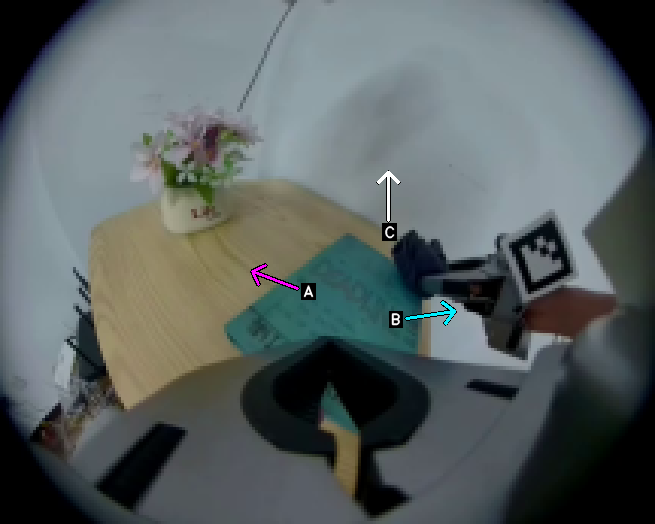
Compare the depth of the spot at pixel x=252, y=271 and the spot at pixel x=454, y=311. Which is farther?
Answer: spot at pixel x=454, y=311
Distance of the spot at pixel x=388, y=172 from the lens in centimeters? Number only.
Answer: 40.7
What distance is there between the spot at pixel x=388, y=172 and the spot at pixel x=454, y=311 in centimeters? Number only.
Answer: 51.1
